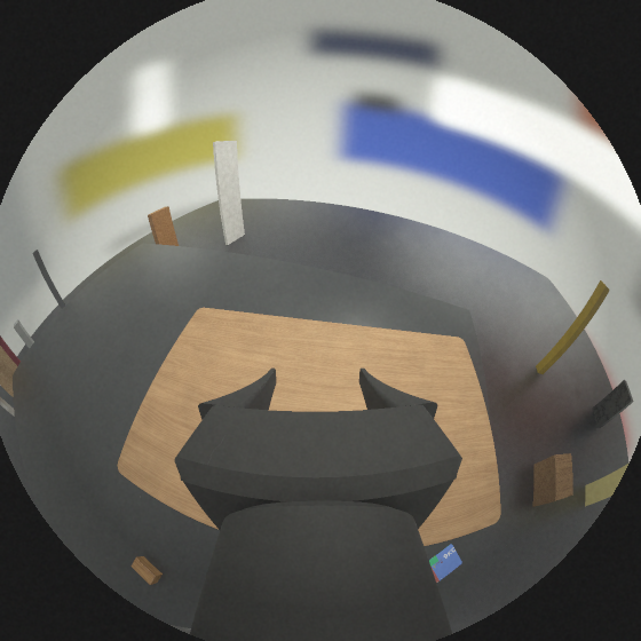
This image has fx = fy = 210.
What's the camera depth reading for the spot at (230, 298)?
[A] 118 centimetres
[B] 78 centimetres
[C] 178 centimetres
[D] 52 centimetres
D
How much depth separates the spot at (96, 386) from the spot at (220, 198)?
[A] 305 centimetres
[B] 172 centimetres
B
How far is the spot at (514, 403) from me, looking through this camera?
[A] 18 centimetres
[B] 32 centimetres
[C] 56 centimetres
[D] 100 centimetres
D
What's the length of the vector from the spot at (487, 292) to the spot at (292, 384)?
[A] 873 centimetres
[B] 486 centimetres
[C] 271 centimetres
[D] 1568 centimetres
C
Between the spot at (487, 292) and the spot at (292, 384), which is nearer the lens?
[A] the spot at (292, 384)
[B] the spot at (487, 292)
A
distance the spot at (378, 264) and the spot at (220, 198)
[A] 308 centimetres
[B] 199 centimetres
B
